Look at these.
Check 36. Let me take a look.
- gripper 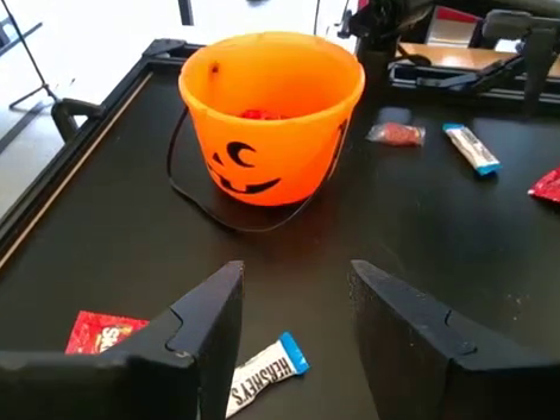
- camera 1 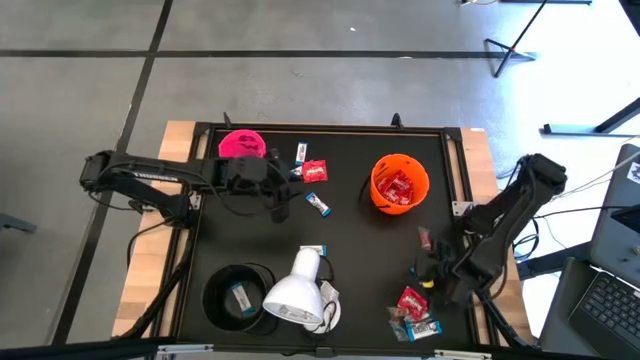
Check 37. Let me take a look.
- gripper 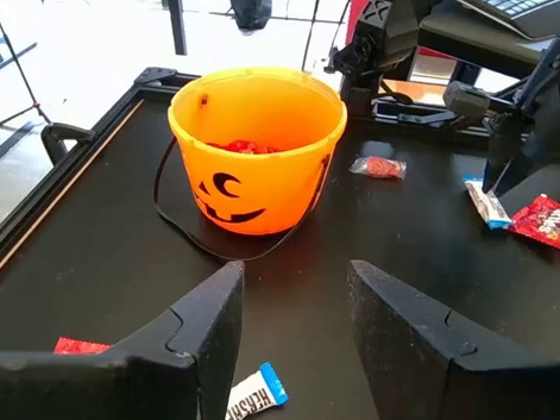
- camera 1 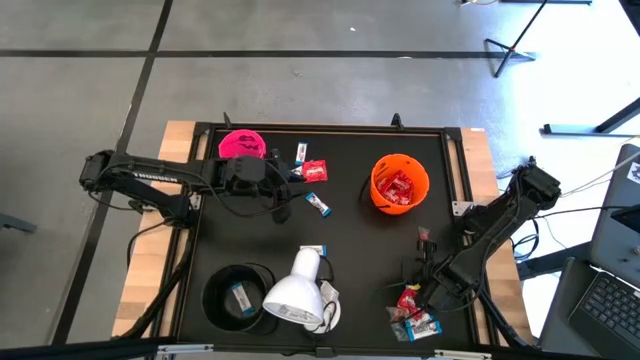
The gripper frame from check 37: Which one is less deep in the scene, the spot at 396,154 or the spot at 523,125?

the spot at 523,125

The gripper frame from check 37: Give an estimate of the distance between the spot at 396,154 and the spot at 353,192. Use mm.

approximately 109 millimeters

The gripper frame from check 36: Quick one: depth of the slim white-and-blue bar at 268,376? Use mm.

approximately 305 millimeters

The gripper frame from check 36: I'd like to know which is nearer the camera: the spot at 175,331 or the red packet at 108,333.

the spot at 175,331

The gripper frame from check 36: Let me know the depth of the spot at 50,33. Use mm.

approximately 2572 millimeters

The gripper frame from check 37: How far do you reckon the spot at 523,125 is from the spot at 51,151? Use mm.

approximately 586 millimeters

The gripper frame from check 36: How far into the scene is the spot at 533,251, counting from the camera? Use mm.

approximately 406 millimeters

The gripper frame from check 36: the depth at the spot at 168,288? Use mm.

approximately 367 millimeters

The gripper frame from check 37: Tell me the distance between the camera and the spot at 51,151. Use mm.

approximately 534 millimeters

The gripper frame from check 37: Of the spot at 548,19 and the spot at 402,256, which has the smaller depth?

the spot at 402,256

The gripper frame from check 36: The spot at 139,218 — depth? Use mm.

approximately 424 millimeters

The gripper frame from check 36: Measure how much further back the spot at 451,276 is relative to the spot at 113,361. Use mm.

approximately 348 millimeters

